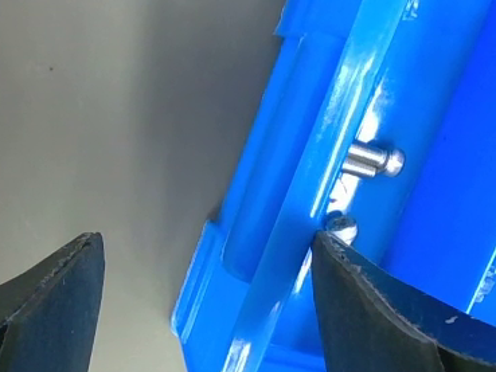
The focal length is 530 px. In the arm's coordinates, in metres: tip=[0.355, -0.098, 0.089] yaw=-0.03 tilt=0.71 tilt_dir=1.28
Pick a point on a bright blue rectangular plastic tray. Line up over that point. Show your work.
Bright blue rectangular plastic tray: at (453, 23)
Going straight down, the gripper lands at: (171, 193)
Error right in the picture ≈ 0.118 m
Error up in the picture ≈ 0.068 m
Picture right, in the arm's axes = (cos(yaw), sin(yaw)) = (cos(-0.03), sin(-0.03)) = (1.000, -0.030)
Picture up, in the arm's axes = (-sin(yaw), cos(yaw)) = (0.030, 1.000)
Move = error right * picture right + error up * picture up = 0.118 * (1.000, -0.030) + 0.068 * (0.030, 1.000) = (0.120, 0.064) m
Target = tip + move = (0.355, -0.098) + (0.120, 0.064) = (0.475, -0.034) m
Length of the move = sqrt(0.120^2 + 0.064^2) = 0.136 m
Already lined up (within 0.02 m)? 0.136 >= 0.02, so no
